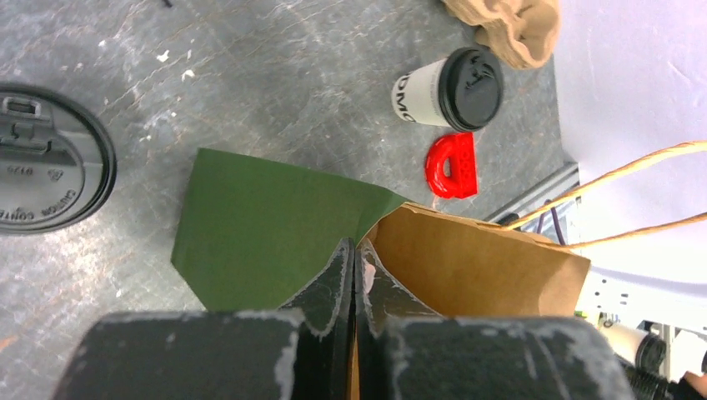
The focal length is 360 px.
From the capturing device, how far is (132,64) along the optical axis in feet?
1.047

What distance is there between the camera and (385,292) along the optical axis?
0.089m

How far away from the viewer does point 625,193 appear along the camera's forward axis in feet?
2.247

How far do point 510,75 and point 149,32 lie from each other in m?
0.510

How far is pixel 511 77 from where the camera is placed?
585mm

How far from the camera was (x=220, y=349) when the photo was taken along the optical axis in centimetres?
3.2

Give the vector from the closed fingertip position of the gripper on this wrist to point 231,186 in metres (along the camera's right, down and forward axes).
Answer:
(-0.096, -0.030, 0.126)

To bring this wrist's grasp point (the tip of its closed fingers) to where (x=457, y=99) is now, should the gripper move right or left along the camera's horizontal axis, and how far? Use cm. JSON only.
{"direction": "right", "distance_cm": 10.2}

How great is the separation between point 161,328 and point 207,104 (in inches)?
14.39

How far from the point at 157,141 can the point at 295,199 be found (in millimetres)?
215

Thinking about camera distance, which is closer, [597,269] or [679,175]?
[597,269]

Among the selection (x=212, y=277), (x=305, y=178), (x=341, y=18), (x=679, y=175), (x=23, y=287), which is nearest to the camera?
(x=305, y=178)

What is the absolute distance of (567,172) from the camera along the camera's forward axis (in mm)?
716

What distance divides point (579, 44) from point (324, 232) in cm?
67.0

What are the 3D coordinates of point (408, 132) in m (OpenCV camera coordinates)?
(0.068, -0.094, 0.493)

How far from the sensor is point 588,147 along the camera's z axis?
695 mm

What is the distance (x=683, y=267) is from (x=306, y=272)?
784mm

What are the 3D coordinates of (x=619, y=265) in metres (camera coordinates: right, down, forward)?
(0.546, 0.135, 0.751)

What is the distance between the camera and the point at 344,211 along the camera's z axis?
16.6 cm

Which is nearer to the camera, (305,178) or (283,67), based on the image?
(305,178)

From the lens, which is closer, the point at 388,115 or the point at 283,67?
the point at 283,67

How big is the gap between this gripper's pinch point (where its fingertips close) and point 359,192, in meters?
0.025

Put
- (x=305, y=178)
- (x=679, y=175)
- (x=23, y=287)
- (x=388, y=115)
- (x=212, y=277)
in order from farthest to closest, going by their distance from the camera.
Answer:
(x=679, y=175) → (x=388, y=115) → (x=23, y=287) → (x=212, y=277) → (x=305, y=178)

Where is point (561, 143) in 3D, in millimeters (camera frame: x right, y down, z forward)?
(390, -111, 691)

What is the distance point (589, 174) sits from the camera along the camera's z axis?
720 millimetres

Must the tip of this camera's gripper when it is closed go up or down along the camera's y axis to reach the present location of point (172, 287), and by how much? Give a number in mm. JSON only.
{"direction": "down", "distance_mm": 70}

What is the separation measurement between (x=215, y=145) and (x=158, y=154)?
5.3 cm
